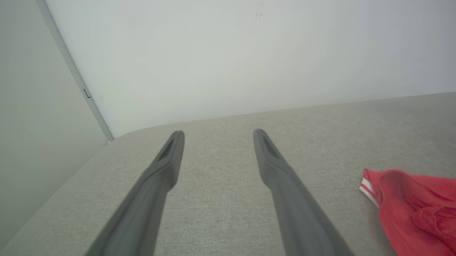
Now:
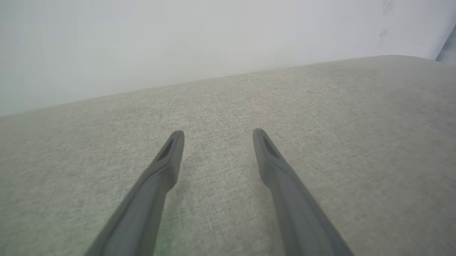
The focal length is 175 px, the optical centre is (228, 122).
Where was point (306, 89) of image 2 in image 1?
[359, 120]
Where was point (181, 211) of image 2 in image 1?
[290, 160]
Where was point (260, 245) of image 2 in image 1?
[319, 172]
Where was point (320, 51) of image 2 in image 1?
[392, 85]
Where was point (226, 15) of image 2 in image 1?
[307, 64]
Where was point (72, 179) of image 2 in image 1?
[245, 147]
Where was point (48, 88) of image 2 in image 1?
[195, 107]
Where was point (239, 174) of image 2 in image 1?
[313, 153]
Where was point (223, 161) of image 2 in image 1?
[306, 148]
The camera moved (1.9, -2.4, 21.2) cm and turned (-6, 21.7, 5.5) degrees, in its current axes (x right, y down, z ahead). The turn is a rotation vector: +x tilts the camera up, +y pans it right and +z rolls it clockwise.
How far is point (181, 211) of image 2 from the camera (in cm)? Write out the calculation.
In image 1: (290, 160)
Lens distortion: small
Corrected for the turn = (290, 160) rotated by (6, -21.7, -5.5) degrees = (223, 137)
Disparity in y = 137 - 211 = -74 px
Pixels from centre = 137 - 122 = 15 px
Depth = (focal length × move down - pixels from centre × move ahead) / disparity = (175 × (-2.4) - 15 × 21.2) / (-74) = (-420 - 318) / (-74) = -738 / (-74) = 10.0 cm
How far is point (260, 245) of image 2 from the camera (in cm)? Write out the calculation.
In image 1: (319, 172)
Lens distortion: small
Corrected for the turn = (319, 172) rotated by (6, -21.7, -5.5) degrees = (248, 143)
Disparity in y = 143 - 245 = -102 px
Pixels from centre = 143 - 122 = 21 px
Depth = (focal length × move down - pixels from centre × move ahead) / disparity = (175 × (-2.4) - 21 × 21.2) / (-102) = (-420 - 445.2) / (-102) = -865.2 / (-102) = 8.5 cm
